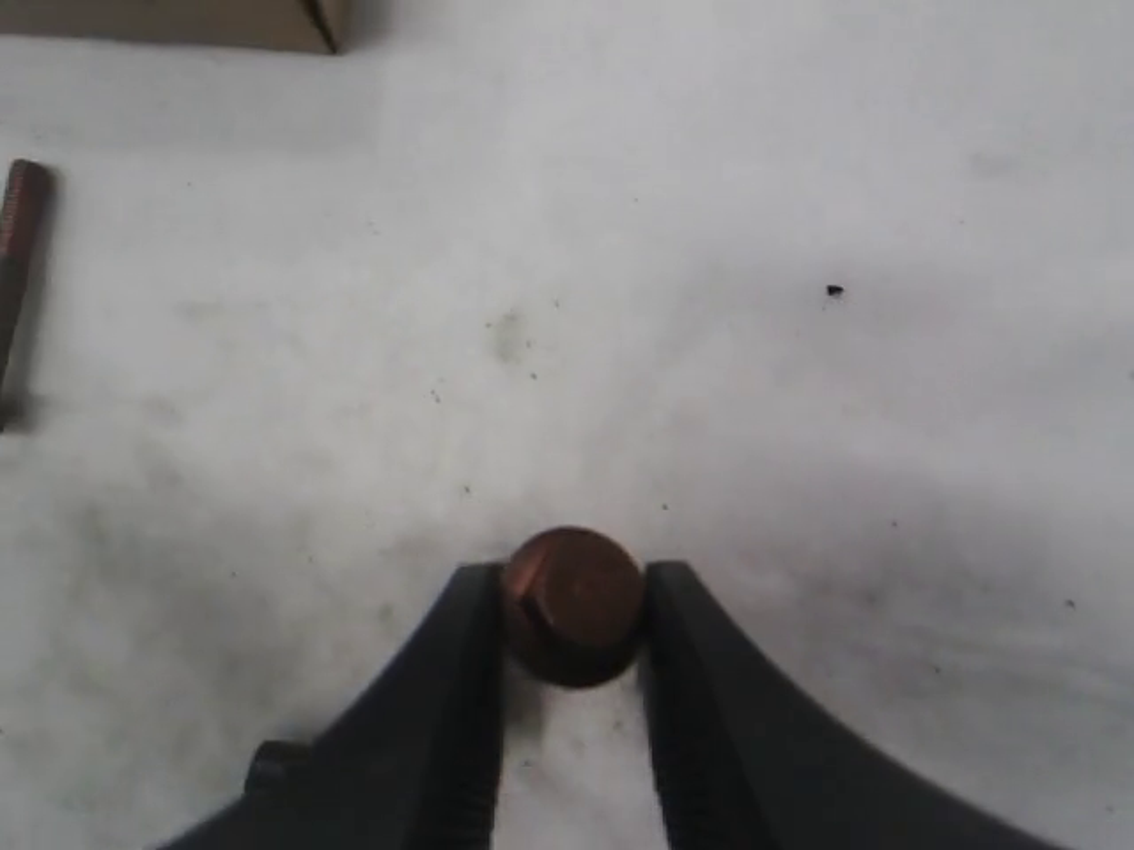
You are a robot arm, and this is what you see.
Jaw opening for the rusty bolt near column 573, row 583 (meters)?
0.017 meters
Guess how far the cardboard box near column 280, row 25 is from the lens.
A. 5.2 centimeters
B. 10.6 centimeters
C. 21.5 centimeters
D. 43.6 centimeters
C
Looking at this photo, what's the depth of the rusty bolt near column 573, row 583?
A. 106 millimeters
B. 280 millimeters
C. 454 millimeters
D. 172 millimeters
A
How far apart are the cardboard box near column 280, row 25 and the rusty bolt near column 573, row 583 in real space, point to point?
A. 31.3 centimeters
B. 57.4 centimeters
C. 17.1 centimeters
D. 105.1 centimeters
C
